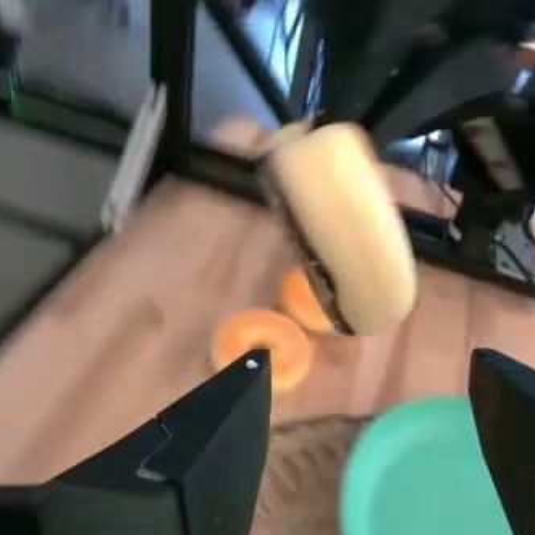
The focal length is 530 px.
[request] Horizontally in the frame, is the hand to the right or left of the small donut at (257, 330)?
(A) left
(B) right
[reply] (B) right
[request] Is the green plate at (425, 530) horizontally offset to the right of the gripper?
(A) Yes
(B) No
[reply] (A) Yes
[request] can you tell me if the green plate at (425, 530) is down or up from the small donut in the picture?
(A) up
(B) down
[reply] (B) down
